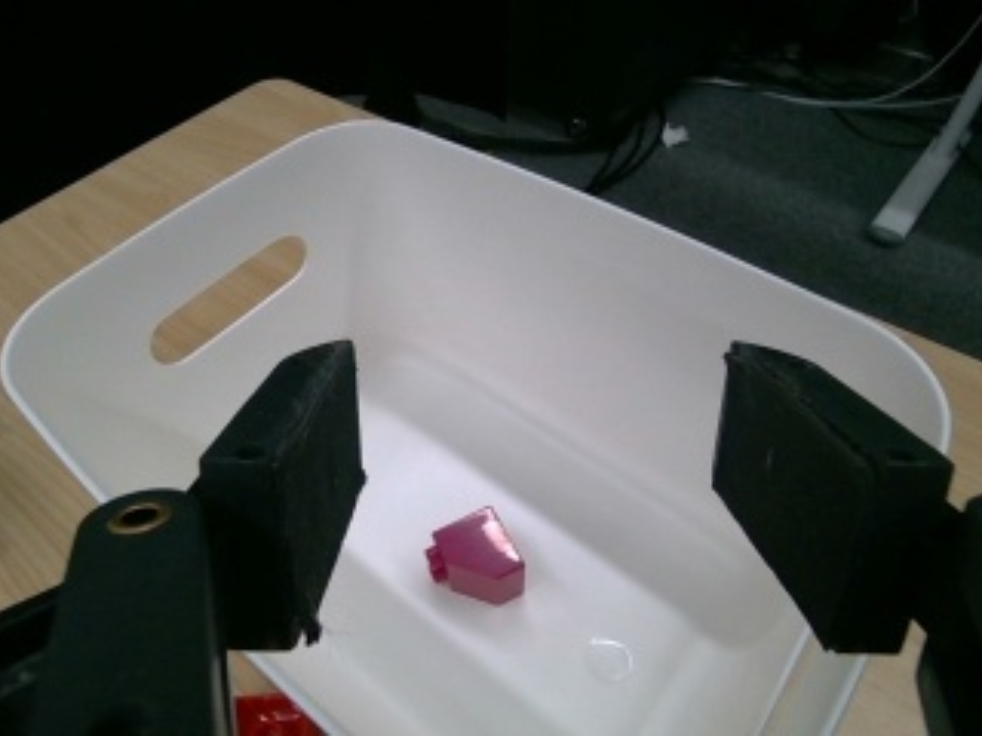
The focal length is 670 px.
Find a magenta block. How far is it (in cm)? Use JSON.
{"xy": [474, 556], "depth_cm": 27.6}
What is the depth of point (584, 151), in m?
1.675
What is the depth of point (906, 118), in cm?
171.0
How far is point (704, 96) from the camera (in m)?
1.816
